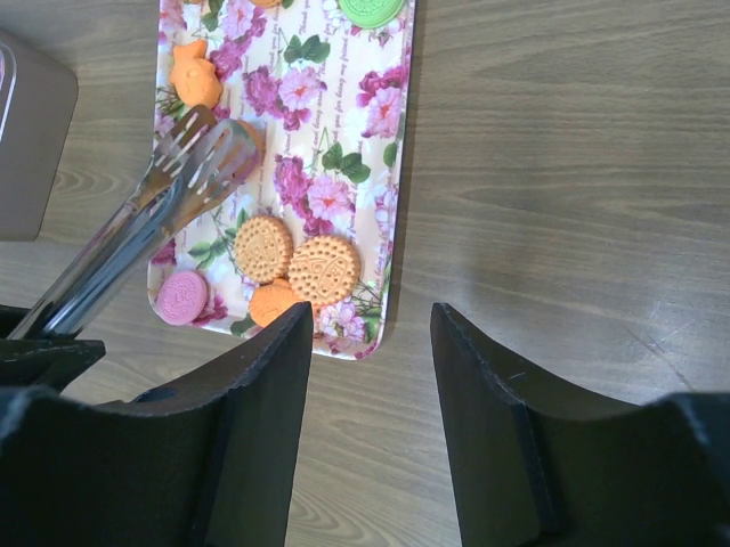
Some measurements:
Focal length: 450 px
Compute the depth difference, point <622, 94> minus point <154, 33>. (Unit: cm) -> -13.7cm
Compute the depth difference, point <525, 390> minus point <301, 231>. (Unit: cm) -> -23.3cm
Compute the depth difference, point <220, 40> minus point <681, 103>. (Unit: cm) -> 11.1cm
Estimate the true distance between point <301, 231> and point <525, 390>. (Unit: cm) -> 25.1cm
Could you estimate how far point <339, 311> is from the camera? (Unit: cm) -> 30.8cm
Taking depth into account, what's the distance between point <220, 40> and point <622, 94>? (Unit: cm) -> 28.0cm
